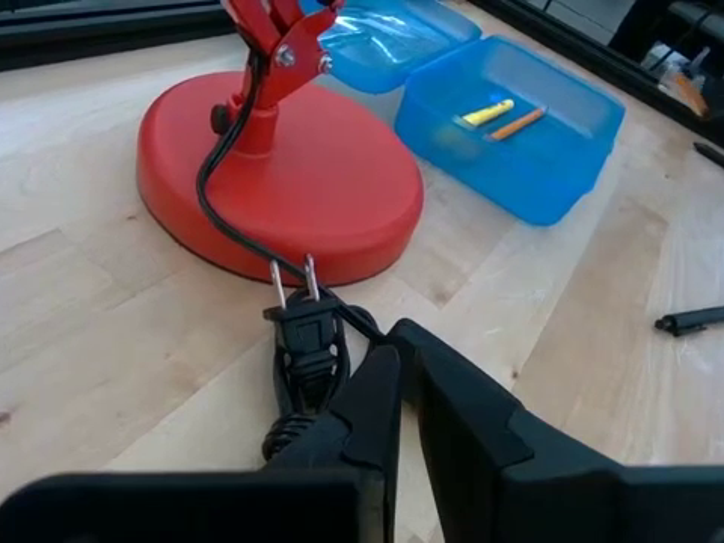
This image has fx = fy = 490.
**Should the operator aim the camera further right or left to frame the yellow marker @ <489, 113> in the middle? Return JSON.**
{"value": "right"}

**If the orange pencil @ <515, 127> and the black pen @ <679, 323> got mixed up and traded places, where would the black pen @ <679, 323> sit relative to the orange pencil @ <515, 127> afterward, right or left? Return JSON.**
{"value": "left"}

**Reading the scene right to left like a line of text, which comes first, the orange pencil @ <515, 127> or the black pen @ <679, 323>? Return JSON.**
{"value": "the black pen"}

